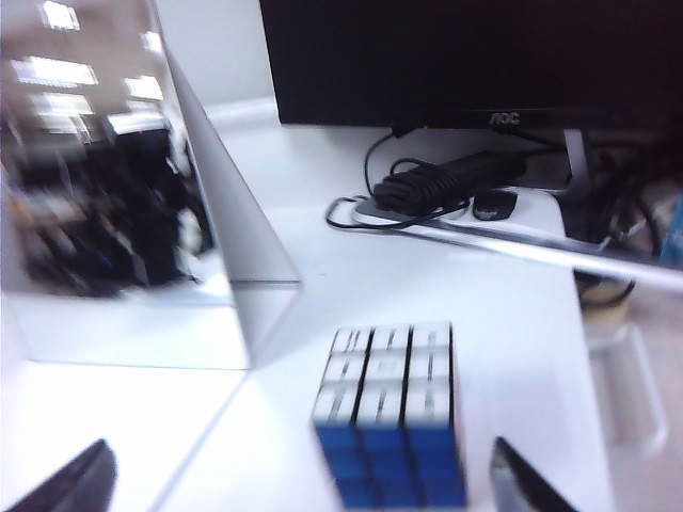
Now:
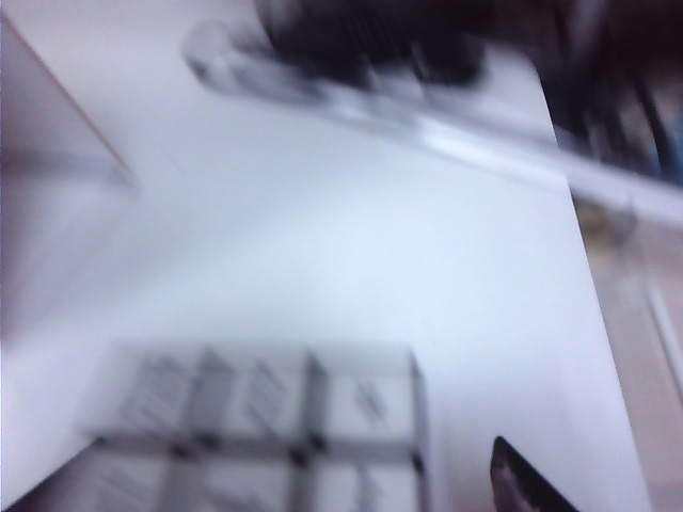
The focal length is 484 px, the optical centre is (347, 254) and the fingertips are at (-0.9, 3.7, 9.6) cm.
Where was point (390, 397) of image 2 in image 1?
[439, 334]
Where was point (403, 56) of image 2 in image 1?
[465, 205]
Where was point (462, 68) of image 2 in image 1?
[505, 209]
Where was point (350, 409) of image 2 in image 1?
[424, 338]
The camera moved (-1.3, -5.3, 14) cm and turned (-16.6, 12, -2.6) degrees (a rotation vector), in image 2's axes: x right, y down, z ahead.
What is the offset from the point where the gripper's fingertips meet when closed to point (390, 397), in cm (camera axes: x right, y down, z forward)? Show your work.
Same point in image 1: (439, 334)
Lens distortion: small
Corrected for the turn = (439, 334) rotated by (16.6, -12, 2.6) degrees = (335, 194)
Disparity in y = 194 - 397 = -203 px
Pixels from centre = 194 - 254 = -60 px
Depth = (focal length * move down - pixels from centre * move ahead) / disparity = (484 * (-5.3) - (-60) * 14) / (-203) = (-2565.2 - (-840)) / (-203) = -1725.2 / (-203) = 8.5 cm
Right of the camera = (x - centre x) * depth / focal length = (390 - 347) * 8.5 / 484 = 0.8 cm
Down from the camera = (y - centre y) * depth / focal length = (397 - 254) * 8.5 / 484 = 2.5 cm
From the fingertips = (right, down, depth) - fingertips = (0.8, 2.5, 8.5) - (-0.9, 3.7, 9.6) = (1.7, -1.2, -1.1) cm
Is that point where the fingertips would close? maybe
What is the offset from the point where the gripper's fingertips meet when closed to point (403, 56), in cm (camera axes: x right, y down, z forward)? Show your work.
Same point in image 1: (465, 205)
Lens distortion: small
Corrected for the turn = (465, 205) rotated by (16.6, -12, 2.6) degrees = (371, 62)
Disparity in x = 371 - 403 = -32 px
Pixels from centre = 371 - 347 = 24 px
Depth = (focal length * move right - pixels from centre * move ahead) / disparity = (484 * (-1.3) - 24 * 14) / (-32) = (-629.2 - 336) / (-32) = -965.2 / (-32) = 30.2 cm
Right of the camera = (x - centre x) * depth / focal length = (403 - 347) * 30.2 / 484 = 3.5 cm
Down from the camera = (y - centre y) * depth / focal length = (56 - 254) * 30.2 / 484 = -12.4 cm
From the fingertips = (right, down, depth) - fingertips = (3.5, -12.4, 30.2) - (-0.9, 3.7, 9.6) = (4.4, -16.1, 20.6) cm
Is that point where the fingertips would close? no
